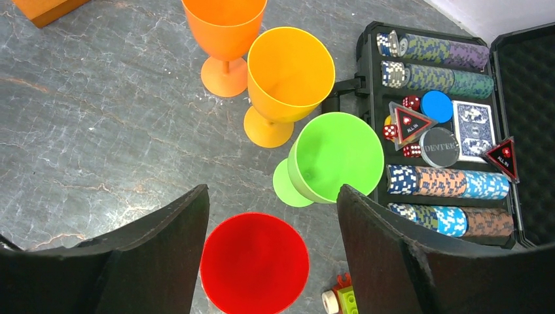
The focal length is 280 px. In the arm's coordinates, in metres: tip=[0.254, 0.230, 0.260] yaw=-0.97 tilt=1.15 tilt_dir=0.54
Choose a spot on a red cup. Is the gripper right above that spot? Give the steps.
Red cup: pixel (255, 263)
Where the gripper would land: (247, 215)
Gap right in the picture ~ 0.002 m
Gap up in the picture ~ -0.049 m
Picture right, in the arm's axes = (cos(yaw), sin(yaw)) = (cos(-0.97), sin(-0.97)) = (0.565, -0.825)
Picture up, in the arm's axes = (-sin(yaw), cos(yaw)) = (0.825, 0.565)
Move = gap right * picture right + gap up * picture up = 0.002 * (0.565, -0.825) + (-0.049) * (0.825, 0.565) = (-0.039, -0.029) m
Target = tip + move = (0.254, 0.230) + (-0.039, -0.029) = (0.215, 0.201) m
Length of the move = sqrt((-0.039)**2 + (-0.029)**2) = 0.049 m
Lined up (within 0.02 m)? 0.049 >= 0.02, so no
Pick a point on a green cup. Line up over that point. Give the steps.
Green cup: pixel (334, 159)
Where the gripper would land: (247, 215)
Gap right in the picture ~ 0.088 m
Gap up in the picture ~ 0.055 m
Picture right, in the arm's axes = (cos(yaw), sin(yaw)) = (cos(-0.97), sin(-0.97)) = (0.565, -0.825)
Picture up, in the arm's axes = (-sin(yaw), cos(yaw)) = (0.825, 0.565)
Move = gap right * picture right + gap up * picture up = 0.088 * (0.565, -0.825) + 0.055 * (0.825, 0.565) = (0.095, -0.042) m
Target = tip + move = (0.254, 0.230) + (0.095, -0.042) = (0.349, 0.188) m
Length of the move = sqrt(0.095**2 + (-0.042)**2) = 0.104 m
Lined up before the move (within 0.02 m)? 0.104 >= 0.02, so no
